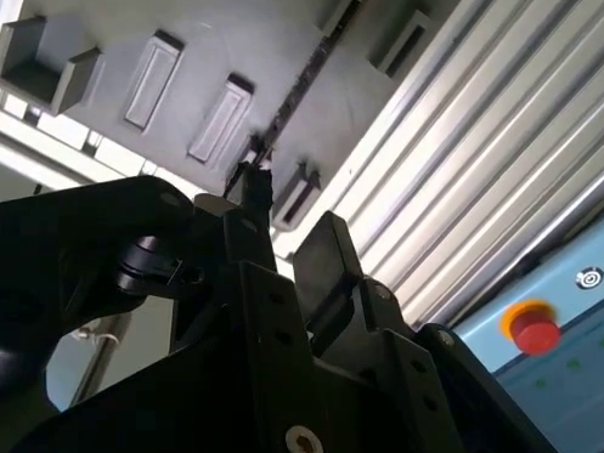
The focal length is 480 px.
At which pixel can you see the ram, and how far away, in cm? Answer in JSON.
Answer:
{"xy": [303, 83], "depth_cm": 28.4}

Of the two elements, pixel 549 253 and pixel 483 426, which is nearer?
pixel 483 426

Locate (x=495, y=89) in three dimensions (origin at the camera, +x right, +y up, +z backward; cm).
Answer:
(11.7, 8.3, -30.0)

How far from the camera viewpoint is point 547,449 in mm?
91

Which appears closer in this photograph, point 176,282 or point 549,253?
point 176,282

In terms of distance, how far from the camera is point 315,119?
0.30m

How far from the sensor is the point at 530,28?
284 millimetres

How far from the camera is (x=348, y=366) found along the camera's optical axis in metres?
0.11

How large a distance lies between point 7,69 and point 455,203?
0.934 feet

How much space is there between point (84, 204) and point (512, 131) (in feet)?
0.95

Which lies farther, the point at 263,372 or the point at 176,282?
the point at 176,282

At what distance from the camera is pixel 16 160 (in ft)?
1.01

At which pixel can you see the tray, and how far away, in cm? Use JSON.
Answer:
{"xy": [201, 17], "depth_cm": 26.5}

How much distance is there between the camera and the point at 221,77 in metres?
0.28

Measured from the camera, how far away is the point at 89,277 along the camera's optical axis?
0.09m

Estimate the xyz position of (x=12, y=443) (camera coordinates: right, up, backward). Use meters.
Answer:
(-0.037, -0.028, -0.058)

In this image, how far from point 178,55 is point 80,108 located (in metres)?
0.07

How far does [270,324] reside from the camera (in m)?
0.08

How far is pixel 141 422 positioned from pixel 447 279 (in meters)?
0.33
